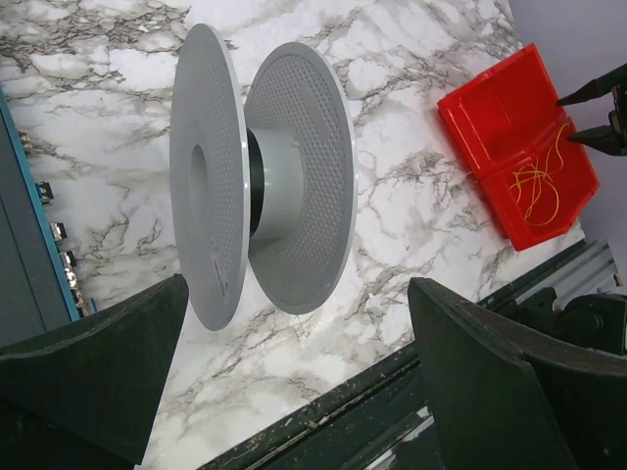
Would the marble have to move leftward in the picture to reach its centre?
no
If the gripper is at the image centre, which way, left or right, must it move in the image to get away from the marble?
right
